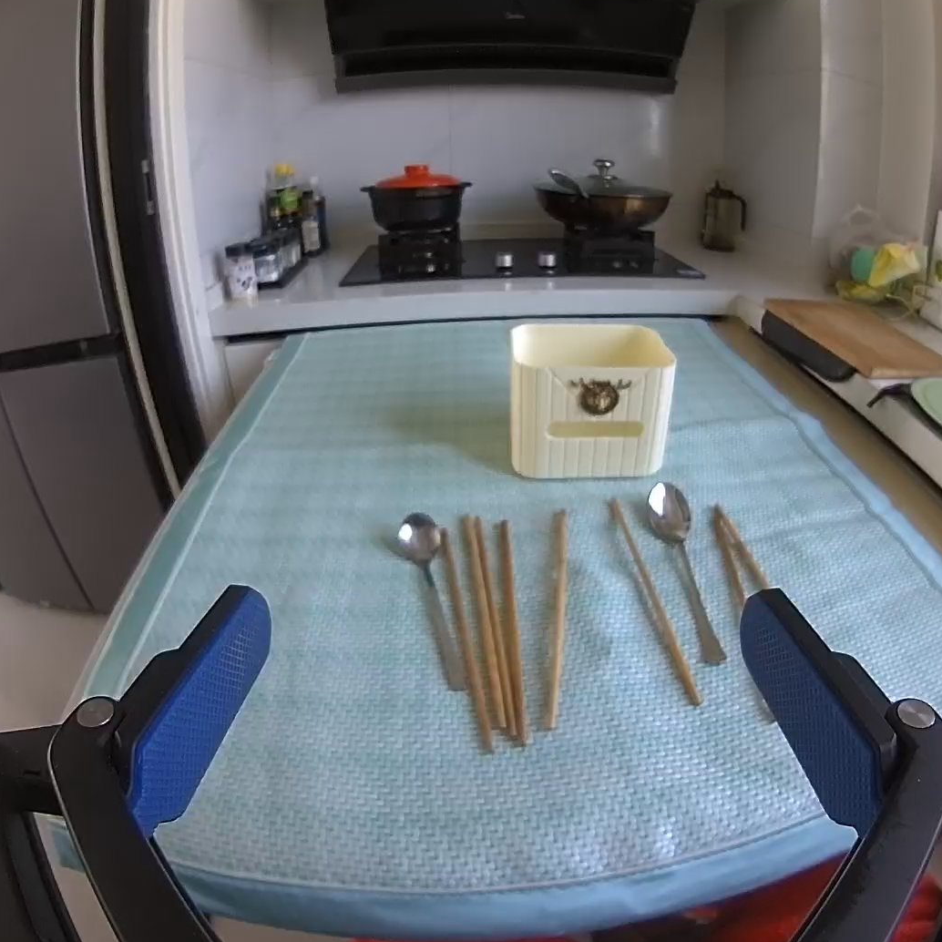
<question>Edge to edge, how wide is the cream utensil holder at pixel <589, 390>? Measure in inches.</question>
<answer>6.1in</answer>
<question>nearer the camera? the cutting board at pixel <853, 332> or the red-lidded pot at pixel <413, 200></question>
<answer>the cutting board</answer>
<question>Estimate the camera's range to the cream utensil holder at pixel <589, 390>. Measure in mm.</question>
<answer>523mm</answer>
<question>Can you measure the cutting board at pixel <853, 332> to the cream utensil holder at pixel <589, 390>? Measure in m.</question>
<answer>0.554m</answer>
